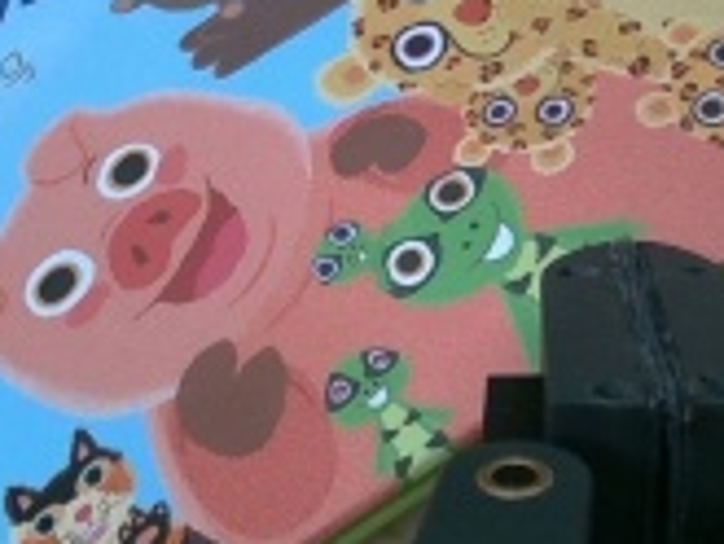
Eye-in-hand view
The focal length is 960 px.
<question>point column 190, row 6 vs point column 362, row 515, which is further away</question>
<answer>Point column 190, row 6</answer>
<question>Which one is more in the foreground, point column 204, row 6 or point column 537, row 489?</question>
<answer>Point column 537, row 489</answer>
<question>What distance is there between point column 234, row 423 and point column 190, row 6 (metres)?</question>
<answer>Approx. 0.078 m</answer>
